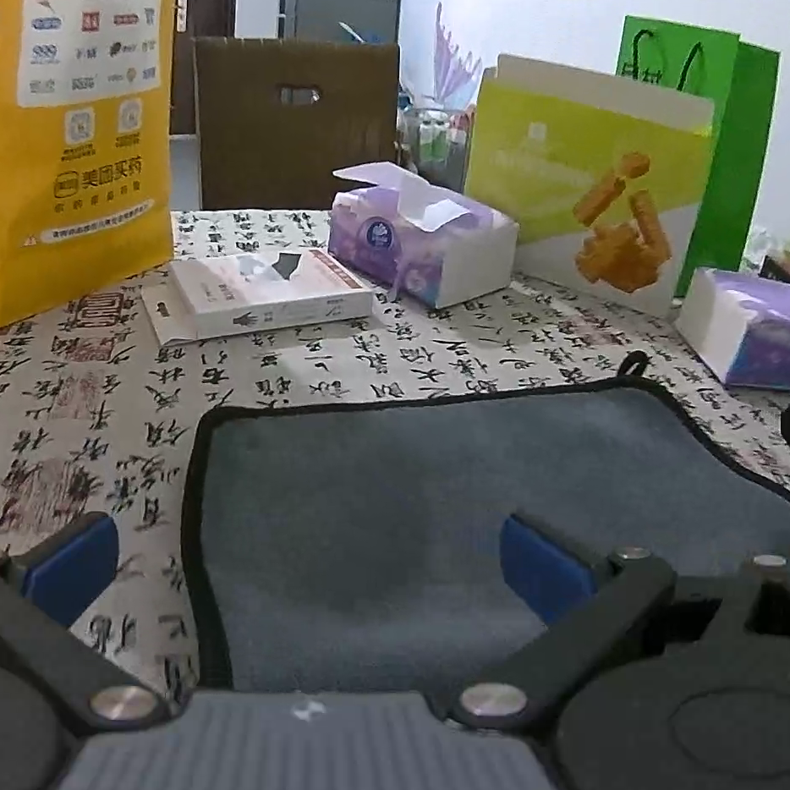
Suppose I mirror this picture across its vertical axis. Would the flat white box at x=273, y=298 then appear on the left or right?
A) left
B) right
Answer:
B
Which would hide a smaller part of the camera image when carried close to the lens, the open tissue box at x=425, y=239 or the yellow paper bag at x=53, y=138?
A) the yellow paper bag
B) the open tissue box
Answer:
B
